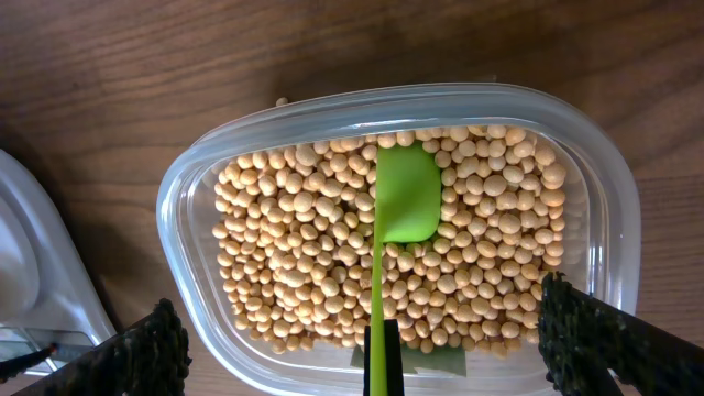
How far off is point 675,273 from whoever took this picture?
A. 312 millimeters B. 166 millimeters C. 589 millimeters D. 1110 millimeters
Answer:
B.
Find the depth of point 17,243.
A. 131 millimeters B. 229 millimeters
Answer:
B.
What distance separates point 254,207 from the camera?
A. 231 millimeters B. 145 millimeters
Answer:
B.
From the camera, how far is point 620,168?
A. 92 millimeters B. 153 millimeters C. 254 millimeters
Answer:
A.
